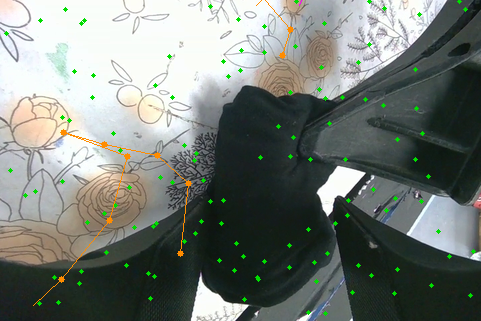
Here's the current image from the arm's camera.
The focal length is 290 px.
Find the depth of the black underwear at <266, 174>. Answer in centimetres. 12.5
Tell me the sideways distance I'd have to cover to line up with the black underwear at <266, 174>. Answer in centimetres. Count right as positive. -0.2
